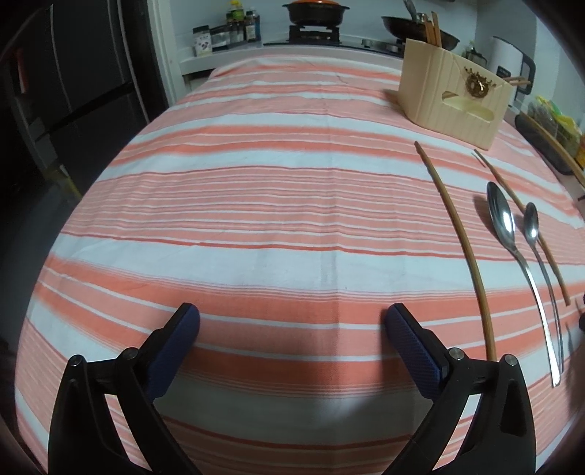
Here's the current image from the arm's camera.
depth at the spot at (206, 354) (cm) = 9.7
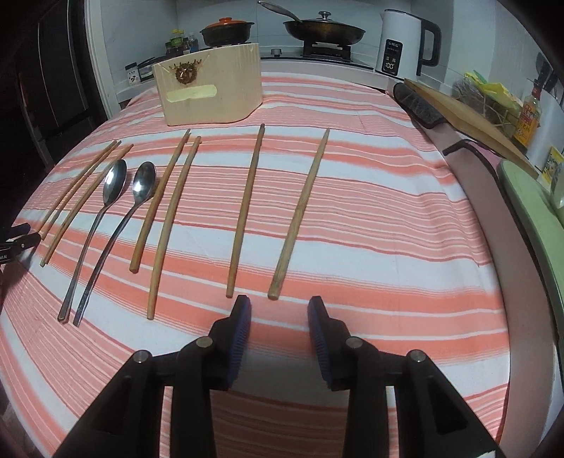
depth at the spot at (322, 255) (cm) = 14.6
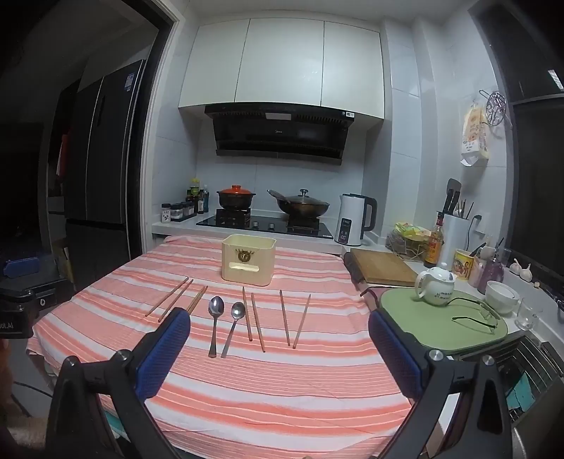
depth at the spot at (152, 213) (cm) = 105.5
